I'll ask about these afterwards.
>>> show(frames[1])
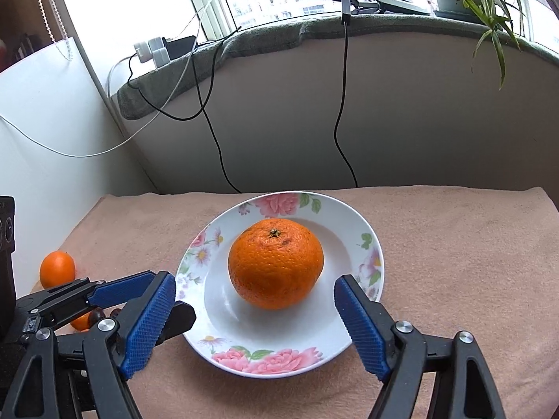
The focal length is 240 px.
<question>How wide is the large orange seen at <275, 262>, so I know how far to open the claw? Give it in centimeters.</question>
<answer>6.8</answer>
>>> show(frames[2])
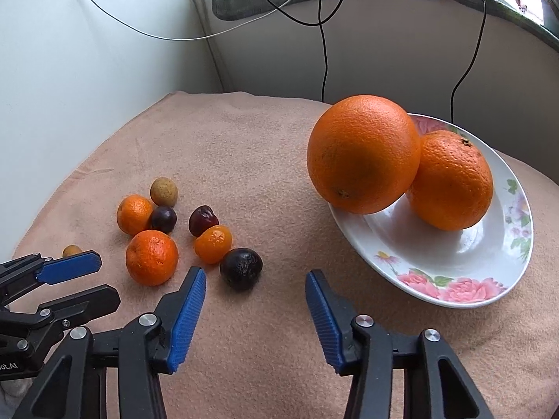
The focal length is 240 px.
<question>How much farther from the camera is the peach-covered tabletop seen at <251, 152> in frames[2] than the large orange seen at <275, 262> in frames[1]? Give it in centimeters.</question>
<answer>7.8</answer>
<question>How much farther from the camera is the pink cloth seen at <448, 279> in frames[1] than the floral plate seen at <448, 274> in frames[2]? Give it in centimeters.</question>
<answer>4.5</answer>
